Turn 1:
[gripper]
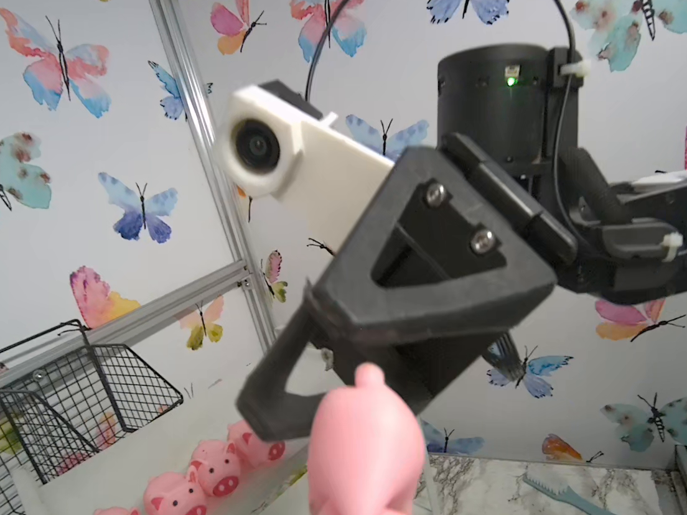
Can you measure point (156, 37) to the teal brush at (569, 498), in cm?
97.5

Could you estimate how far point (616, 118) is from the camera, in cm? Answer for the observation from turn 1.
55.6

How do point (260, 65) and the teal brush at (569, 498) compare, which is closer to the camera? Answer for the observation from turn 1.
teal brush at (569, 498)

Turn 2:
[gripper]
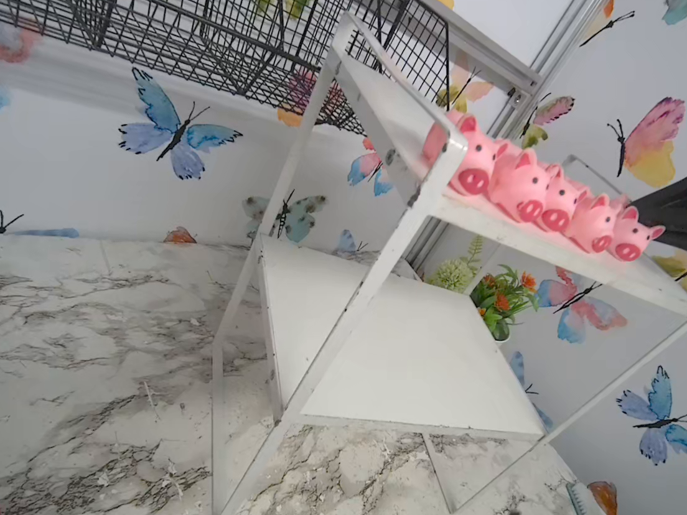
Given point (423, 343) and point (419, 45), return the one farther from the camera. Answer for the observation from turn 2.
point (419, 45)

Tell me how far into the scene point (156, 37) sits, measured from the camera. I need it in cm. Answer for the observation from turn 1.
76.4

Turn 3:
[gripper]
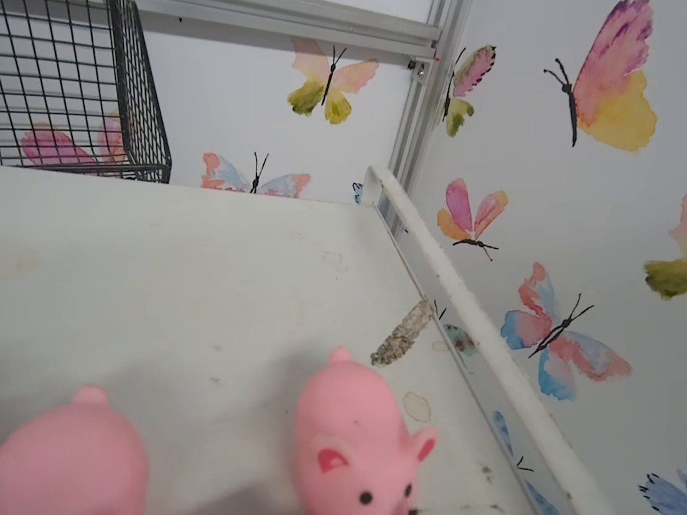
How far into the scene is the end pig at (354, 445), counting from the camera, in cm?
9.0

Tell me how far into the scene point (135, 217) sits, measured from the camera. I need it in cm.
18.4

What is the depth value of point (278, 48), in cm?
45.6

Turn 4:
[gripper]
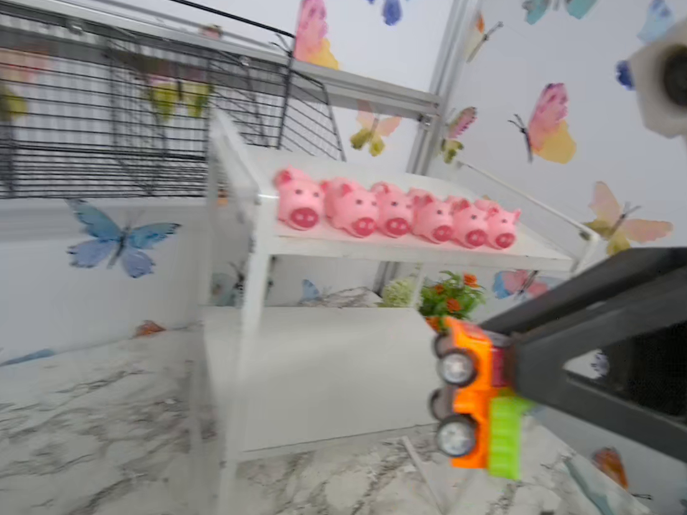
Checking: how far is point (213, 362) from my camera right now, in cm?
38.8

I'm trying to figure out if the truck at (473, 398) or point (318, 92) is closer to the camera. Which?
truck at (473, 398)

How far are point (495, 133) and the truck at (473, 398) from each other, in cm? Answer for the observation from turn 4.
72.0

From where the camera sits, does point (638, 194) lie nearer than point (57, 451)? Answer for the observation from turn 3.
no

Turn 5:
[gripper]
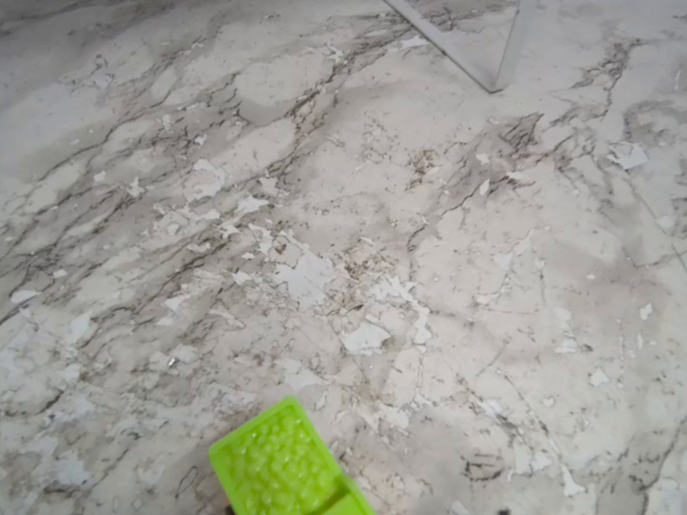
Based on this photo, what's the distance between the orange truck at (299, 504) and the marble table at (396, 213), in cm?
13.3

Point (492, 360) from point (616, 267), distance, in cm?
7.9

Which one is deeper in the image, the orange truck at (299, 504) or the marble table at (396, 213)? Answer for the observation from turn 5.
marble table

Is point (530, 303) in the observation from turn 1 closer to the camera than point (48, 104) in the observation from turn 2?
yes

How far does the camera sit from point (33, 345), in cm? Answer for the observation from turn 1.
52.1

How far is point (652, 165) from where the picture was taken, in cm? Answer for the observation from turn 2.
63.0

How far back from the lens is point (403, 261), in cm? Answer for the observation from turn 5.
17.9

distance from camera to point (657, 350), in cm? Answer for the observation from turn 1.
62.6

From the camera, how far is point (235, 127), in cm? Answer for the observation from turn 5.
23.3

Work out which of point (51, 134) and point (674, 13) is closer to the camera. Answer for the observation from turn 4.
point (51, 134)

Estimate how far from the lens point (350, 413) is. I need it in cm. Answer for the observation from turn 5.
13.5

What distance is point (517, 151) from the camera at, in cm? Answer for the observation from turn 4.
73.0

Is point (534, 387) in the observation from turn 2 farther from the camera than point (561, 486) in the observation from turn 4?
yes

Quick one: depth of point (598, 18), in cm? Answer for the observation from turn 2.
69.4

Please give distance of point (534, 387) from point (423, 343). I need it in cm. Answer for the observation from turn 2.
47.0

